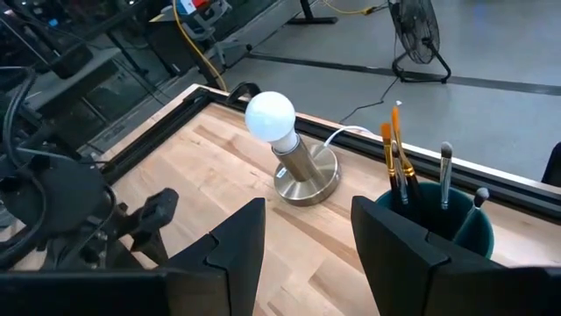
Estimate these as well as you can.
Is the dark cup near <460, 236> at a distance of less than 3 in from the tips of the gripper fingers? no
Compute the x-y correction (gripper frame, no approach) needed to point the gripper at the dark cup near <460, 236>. 4.5 in to the right and 2.7 in down
